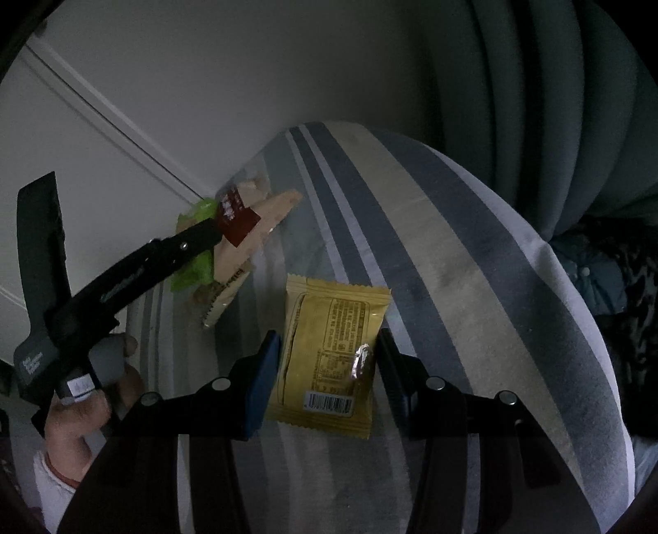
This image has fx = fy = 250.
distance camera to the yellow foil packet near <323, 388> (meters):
0.104
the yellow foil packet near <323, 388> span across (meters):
0.043
